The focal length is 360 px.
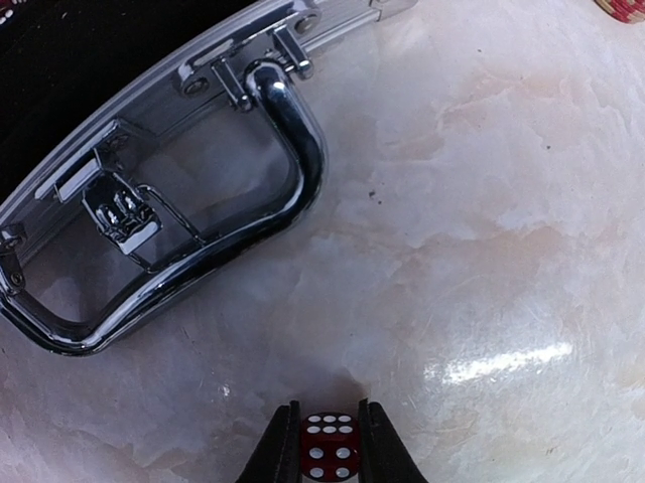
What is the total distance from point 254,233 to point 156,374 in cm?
5.7

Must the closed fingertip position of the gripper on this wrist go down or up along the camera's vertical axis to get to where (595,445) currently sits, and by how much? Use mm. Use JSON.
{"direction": "down", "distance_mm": 30}

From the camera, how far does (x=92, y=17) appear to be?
8.8cm

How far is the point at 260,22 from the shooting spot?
0.208ft

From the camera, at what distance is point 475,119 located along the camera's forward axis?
9.4 centimetres

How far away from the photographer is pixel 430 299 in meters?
0.10

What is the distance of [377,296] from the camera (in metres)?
0.10

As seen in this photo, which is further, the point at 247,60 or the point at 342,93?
the point at 342,93

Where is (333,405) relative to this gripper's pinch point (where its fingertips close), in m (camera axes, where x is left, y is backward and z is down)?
(-0.001, -0.003, -0.003)

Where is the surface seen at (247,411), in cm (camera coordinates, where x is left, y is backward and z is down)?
(2.3, -9.7, 5.1)

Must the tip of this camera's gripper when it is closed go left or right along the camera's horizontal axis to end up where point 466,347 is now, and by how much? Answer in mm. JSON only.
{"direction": "right", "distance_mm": 40}

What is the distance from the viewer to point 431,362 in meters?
0.10

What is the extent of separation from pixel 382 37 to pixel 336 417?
111mm

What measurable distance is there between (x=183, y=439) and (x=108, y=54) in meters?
0.11

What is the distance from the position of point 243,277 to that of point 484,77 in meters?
0.09

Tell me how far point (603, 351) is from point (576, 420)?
27 mm

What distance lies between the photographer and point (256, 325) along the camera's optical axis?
97 mm

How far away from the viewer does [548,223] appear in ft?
0.31

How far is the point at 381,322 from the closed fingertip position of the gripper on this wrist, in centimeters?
3.2

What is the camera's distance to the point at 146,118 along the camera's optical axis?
7.4 cm

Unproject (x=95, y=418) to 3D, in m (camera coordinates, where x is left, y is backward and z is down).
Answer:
(0.082, -0.098, 0.063)

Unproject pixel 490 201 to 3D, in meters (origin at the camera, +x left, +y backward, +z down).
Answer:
(-0.048, -0.095, -0.012)

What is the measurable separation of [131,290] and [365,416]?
7.1 centimetres

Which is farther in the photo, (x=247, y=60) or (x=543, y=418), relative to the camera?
(x=543, y=418)

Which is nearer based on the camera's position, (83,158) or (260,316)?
(83,158)
